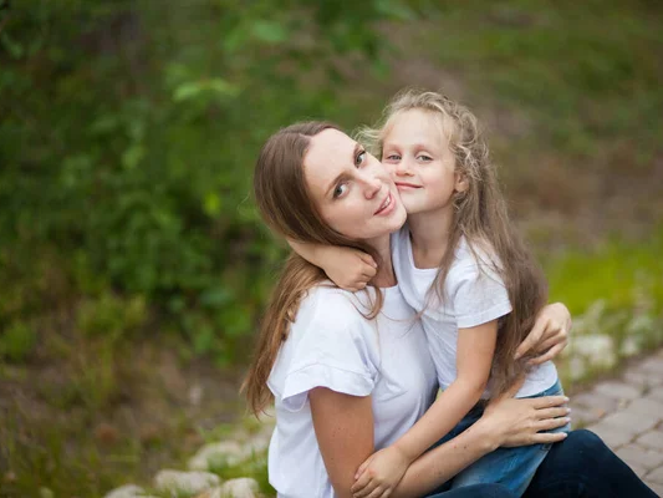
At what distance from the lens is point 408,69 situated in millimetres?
8143

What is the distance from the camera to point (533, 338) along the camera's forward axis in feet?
7.80

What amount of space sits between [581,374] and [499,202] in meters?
1.92

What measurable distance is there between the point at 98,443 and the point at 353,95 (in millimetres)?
4305

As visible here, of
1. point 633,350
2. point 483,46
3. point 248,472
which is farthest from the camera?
point 483,46

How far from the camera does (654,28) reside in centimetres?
986

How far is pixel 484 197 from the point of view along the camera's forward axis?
8.01 feet

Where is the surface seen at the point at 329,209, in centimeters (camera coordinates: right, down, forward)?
(-1, -12, 223)

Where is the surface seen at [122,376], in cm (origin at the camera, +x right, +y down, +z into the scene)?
(-132, 80, 479)

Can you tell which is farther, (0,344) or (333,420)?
(0,344)

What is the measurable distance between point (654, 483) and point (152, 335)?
11.0ft

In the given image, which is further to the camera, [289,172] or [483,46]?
[483,46]

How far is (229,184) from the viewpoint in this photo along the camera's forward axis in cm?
496

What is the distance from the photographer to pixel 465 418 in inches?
98.2

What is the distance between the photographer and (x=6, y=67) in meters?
4.68

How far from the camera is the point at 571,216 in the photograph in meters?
6.85

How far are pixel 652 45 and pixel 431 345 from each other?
844 cm

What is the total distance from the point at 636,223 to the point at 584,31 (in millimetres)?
3616

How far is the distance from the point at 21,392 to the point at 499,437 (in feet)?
10.5

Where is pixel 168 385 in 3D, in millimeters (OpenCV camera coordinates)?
(-1056, 883, 4921)

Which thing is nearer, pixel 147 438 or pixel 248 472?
pixel 248 472

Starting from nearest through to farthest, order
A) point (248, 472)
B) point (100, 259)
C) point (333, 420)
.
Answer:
point (333, 420) → point (248, 472) → point (100, 259)

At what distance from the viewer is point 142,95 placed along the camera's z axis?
525cm
